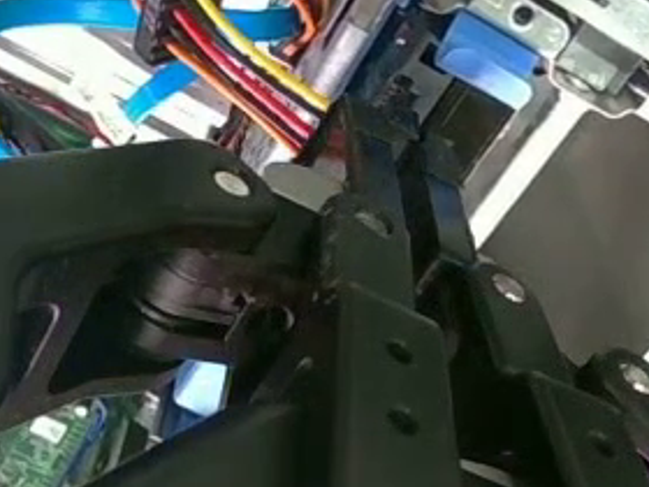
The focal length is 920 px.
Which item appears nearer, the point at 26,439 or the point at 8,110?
the point at 8,110

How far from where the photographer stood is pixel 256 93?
0.525 ft

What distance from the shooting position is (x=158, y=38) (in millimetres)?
162

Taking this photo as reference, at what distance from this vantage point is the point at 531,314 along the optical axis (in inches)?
4.95

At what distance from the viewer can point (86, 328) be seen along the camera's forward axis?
4.37 inches

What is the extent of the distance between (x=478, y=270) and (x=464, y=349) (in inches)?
0.58

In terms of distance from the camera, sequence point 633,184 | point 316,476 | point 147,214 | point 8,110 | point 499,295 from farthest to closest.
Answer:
point 8,110, point 633,184, point 499,295, point 147,214, point 316,476

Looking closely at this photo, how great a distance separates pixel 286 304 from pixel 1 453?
0.33 m

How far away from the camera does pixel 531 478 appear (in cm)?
9.7

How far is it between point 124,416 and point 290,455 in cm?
29.0

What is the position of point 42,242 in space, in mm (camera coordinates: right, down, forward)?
(-27, 0, 89)

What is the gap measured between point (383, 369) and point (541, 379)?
0.084 ft

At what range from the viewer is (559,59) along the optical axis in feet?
0.51

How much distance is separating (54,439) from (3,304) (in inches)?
13.21

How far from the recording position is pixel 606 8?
13.9 cm

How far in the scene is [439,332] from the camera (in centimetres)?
10.1

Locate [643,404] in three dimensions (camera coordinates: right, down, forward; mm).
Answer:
(41, 21, 119)

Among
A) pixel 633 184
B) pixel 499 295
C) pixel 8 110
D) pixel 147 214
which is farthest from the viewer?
pixel 8 110

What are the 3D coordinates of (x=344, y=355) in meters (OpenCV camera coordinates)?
(0.002, 0.011, 0.090)

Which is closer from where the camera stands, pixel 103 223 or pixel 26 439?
pixel 103 223

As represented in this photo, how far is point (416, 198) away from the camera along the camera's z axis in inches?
5.67

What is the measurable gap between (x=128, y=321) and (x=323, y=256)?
0.03 m
